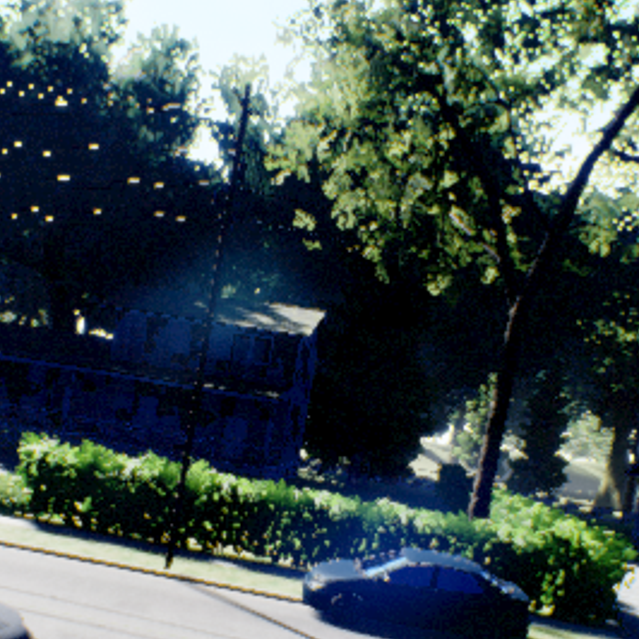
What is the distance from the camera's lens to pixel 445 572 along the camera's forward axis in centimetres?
1618

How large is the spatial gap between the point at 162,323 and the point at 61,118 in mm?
23274

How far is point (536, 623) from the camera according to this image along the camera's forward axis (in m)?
18.8

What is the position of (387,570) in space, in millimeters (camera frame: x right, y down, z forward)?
(1463, 5476, 16143)

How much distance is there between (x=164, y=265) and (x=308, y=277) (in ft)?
48.2

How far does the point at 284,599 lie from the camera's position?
17.1m

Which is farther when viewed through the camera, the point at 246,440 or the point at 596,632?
the point at 246,440

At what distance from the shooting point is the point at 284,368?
40930 millimetres

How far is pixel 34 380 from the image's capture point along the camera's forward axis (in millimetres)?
41941

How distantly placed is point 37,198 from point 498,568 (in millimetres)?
48660

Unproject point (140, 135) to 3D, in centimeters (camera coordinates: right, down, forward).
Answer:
(-1108, -1098, 4856)

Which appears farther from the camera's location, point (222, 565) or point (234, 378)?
point (234, 378)

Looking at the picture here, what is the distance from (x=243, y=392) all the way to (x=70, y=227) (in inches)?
1215

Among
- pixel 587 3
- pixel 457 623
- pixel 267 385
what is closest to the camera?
pixel 457 623

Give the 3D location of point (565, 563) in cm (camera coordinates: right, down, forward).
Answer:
(660, 663, 2028)

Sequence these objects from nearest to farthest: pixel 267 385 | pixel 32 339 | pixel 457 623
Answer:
pixel 457 623 → pixel 267 385 → pixel 32 339

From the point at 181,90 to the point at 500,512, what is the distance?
157 ft

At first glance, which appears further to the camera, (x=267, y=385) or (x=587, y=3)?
(x=267, y=385)

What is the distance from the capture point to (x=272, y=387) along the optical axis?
3944 centimetres

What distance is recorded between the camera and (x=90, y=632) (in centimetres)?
1231

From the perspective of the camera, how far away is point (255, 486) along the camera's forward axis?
21.2 m

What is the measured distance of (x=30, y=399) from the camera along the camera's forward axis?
137ft

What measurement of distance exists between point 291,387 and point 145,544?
2066 centimetres
